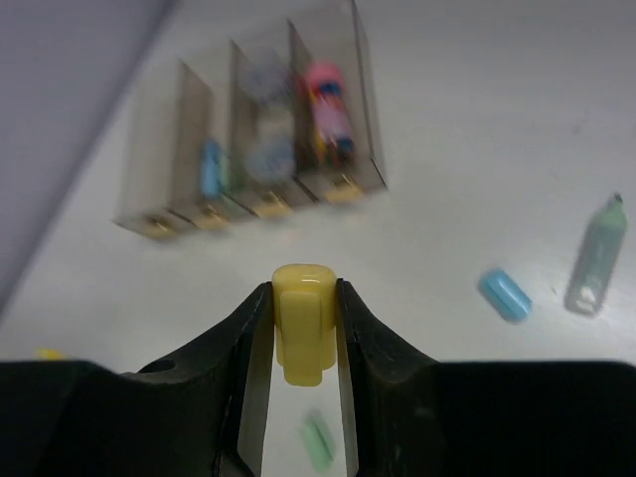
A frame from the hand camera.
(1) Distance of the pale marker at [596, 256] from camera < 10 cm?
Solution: no
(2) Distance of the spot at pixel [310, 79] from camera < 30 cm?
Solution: no
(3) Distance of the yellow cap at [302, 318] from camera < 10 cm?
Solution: no
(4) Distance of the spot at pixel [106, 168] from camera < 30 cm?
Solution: no
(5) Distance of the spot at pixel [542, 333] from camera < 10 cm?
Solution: no
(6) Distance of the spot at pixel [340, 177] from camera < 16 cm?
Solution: no
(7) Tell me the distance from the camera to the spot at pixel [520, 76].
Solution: I'd say 39.9 cm.
